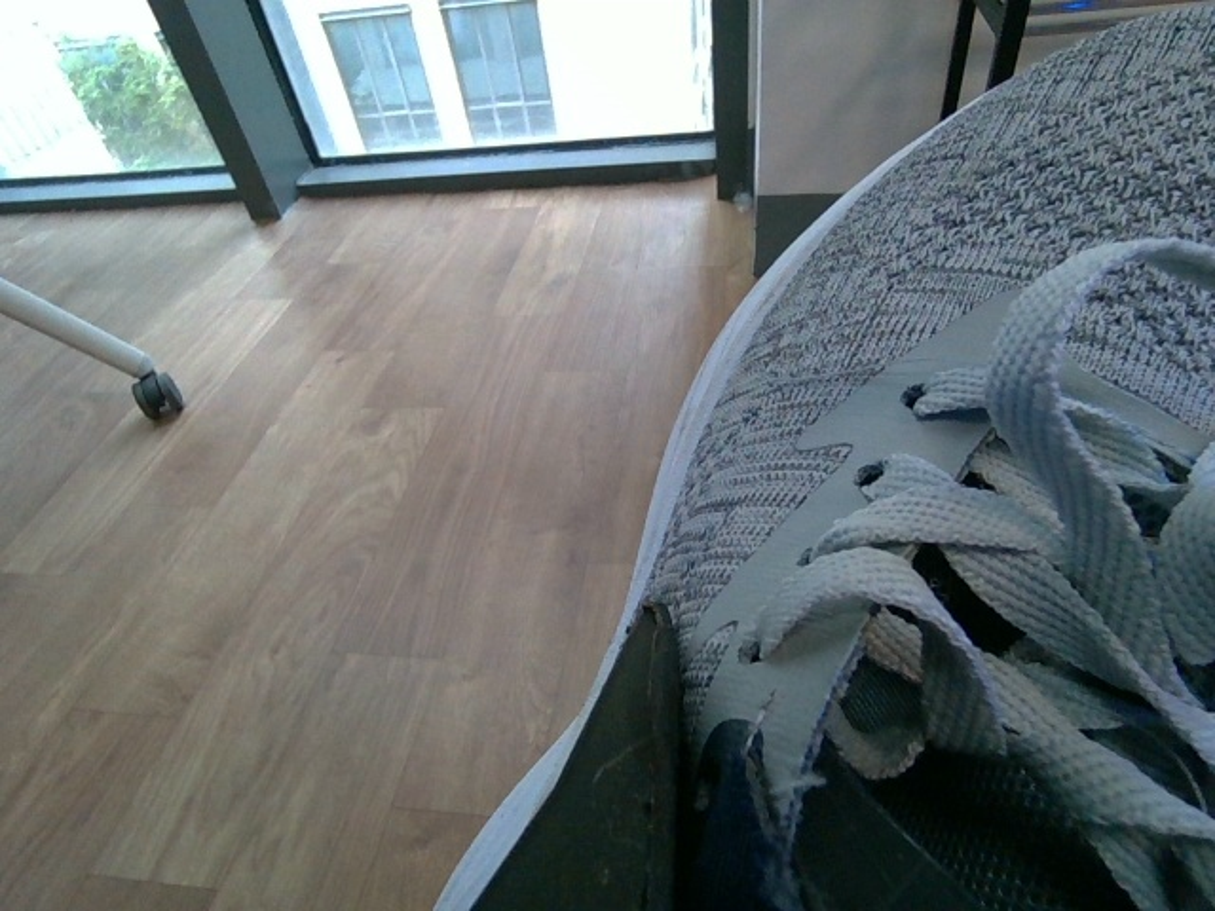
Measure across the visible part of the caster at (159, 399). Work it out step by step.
Real size ≈ 5.8 cm
Endpoints: (147, 374), (167, 415)
Apparent size = √((167 − 147)² + (415 − 374)²) = 46 px
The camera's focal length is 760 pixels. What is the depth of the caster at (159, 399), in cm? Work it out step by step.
Depth = focal length × real size ÷ apparent size = 760 × 5.8 ÷ 46 = 95.8 cm
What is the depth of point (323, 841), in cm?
58.5
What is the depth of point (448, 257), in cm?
123.0
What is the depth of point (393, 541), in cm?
79.5
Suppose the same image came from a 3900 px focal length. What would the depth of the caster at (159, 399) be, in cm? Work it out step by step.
Depth = focal length × real size ÷ apparent size = 3900 × 5.8 ÷ 46 = 491.7 cm
